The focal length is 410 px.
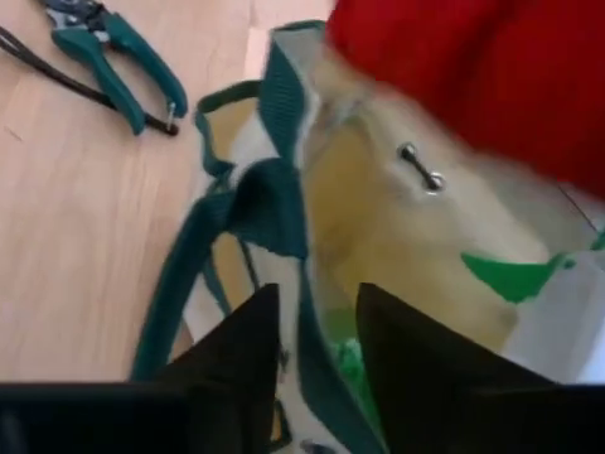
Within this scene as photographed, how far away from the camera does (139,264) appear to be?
0.22 meters

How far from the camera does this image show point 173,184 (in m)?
0.26

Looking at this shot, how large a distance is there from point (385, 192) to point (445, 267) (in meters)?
0.04

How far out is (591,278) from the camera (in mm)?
123

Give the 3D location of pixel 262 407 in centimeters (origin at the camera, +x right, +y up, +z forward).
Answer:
(-0.7, -3.3, 7.3)

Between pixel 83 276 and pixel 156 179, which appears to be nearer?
pixel 83 276

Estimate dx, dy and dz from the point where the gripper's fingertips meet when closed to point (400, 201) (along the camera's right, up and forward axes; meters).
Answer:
(0.042, 0.031, 0.086)

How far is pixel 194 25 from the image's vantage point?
1.073 ft

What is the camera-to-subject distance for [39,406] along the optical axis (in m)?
0.03

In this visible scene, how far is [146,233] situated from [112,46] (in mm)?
143

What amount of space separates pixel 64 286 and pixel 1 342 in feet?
0.12

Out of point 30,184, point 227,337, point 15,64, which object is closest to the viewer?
point 227,337

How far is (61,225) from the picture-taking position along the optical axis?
21.4cm

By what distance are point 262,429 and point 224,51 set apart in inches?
12.48

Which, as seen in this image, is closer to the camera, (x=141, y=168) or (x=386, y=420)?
(x=386, y=420)

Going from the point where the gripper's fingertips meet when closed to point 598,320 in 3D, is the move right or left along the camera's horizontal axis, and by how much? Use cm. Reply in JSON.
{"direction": "right", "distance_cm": 8.0}

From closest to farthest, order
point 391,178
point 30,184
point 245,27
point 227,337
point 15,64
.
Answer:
point 227,337
point 391,178
point 30,184
point 15,64
point 245,27

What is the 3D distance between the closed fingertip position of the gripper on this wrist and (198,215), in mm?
43

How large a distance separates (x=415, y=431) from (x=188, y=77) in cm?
29.1

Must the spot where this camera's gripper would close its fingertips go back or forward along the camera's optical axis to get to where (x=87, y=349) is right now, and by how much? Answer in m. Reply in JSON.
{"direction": "forward", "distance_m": 0.084}

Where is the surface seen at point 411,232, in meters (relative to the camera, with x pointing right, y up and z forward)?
(0.051, -0.003, 0.197)

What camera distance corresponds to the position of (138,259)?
22.5cm

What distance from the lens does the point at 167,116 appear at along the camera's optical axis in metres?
0.27

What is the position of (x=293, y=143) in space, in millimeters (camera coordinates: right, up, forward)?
(-3, 23, 114)

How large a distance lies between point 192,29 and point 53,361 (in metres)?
0.26

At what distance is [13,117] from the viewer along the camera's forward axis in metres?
0.23

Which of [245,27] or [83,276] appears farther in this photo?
[245,27]
